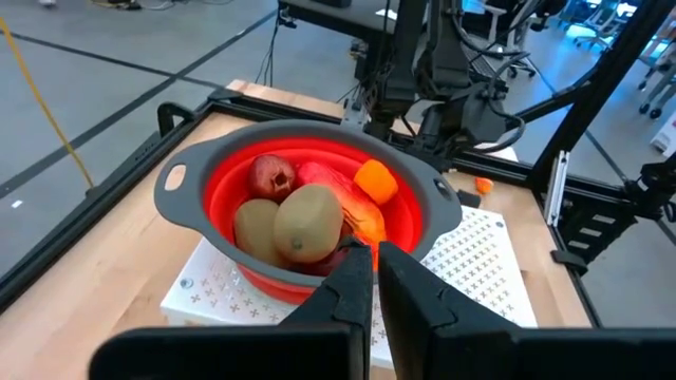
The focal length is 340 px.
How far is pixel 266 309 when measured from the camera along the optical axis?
270 millimetres

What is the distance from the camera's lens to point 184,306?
0.26 meters

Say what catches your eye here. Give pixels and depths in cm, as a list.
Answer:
- fruit [303,217]: 23.5 cm

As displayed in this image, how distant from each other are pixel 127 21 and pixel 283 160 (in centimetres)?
387.9

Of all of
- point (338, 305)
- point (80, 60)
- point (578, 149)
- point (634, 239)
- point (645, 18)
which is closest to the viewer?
point (338, 305)

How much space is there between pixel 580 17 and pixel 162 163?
5721 mm

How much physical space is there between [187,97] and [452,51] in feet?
7.55

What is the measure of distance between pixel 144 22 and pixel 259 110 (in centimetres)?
338.7

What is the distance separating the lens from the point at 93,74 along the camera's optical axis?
2394mm

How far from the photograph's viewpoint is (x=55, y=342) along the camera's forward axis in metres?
0.34

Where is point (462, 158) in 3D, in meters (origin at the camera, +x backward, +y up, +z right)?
(-0.759, 0.078, 0.269)

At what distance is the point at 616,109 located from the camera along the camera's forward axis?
3854mm

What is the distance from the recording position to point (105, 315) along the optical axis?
375 mm

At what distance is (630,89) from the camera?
4.52 metres

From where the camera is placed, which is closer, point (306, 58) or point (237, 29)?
point (306, 58)

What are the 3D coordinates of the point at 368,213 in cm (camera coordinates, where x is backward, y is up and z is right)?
(-29.9, -1.7, 2.4)

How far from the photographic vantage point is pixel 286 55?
10.724 feet

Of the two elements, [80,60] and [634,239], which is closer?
[634,239]
